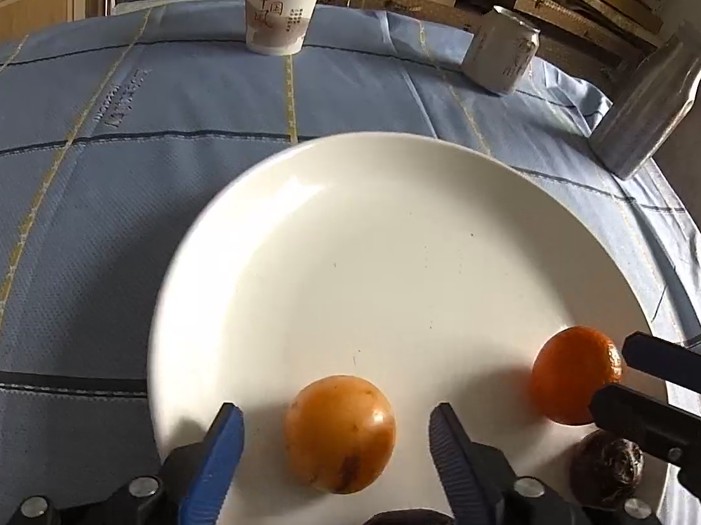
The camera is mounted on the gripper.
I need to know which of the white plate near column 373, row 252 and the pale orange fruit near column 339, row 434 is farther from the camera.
The white plate.
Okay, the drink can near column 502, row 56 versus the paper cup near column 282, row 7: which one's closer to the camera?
The paper cup.
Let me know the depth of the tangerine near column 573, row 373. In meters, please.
Around 0.147 meters.
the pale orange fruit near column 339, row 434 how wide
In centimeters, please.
Around 3.7 centimeters.
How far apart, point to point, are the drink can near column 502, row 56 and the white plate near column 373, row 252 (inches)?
Around 11.5 inches.
